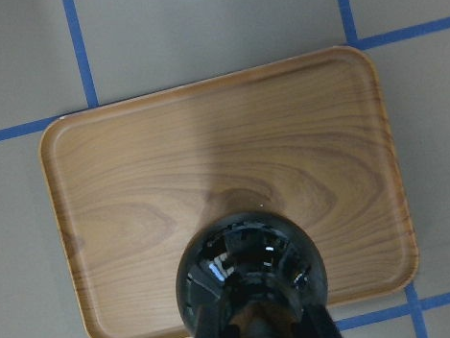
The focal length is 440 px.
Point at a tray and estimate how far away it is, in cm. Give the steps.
Location: (286, 137)
Opposite edges: (63, 244), (396, 161)
Size in pixels = √((396 − 63)² + (244 − 161)²) = 343 px
Physical size ≈ 31.5 cm
Depth = focal length × physical size / size in pixels = 440 × 31.5 / 343 = 40.4 cm
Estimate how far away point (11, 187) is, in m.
0.417
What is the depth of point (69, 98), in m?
0.411
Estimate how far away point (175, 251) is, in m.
0.411
